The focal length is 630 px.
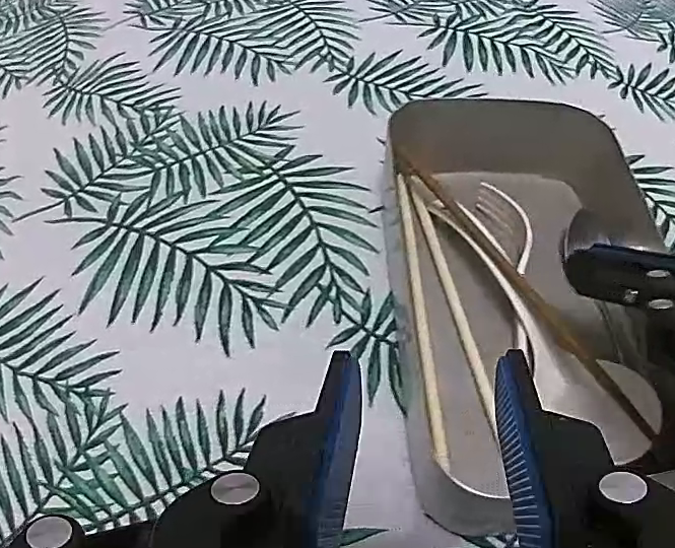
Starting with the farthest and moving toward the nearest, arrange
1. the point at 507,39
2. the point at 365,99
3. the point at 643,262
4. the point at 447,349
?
the point at 507,39, the point at 365,99, the point at 447,349, the point at 643,262

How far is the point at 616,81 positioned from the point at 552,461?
42.5cm

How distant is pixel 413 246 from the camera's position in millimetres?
322

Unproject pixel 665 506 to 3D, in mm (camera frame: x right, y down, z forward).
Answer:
(41, 32, 70)

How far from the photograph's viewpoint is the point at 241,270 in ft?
1.041

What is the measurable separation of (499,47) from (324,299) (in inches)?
10.64

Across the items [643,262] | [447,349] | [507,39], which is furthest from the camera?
[507,39]

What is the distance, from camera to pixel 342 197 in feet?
1.143

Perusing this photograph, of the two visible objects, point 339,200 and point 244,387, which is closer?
point 244,387

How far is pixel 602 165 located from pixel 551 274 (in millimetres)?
68

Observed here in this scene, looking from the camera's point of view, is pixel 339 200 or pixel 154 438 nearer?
pixel 154 438

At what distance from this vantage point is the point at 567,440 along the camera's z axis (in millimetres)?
92

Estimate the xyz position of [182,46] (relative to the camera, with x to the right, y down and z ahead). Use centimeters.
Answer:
(-12.3, -16.9, 44.4)

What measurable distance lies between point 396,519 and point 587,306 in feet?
0.469

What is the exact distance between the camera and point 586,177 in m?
0.336

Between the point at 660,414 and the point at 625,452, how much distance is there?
2.4 cm

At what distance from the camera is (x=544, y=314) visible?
286 millimetres

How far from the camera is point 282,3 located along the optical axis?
487mm

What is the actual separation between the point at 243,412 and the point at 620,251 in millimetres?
172

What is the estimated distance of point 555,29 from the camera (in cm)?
47.2

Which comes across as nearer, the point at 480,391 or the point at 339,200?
the point at 480,391

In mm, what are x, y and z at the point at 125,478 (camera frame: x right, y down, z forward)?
(-93, 88, 248)

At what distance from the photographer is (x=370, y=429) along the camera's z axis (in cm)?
26.4
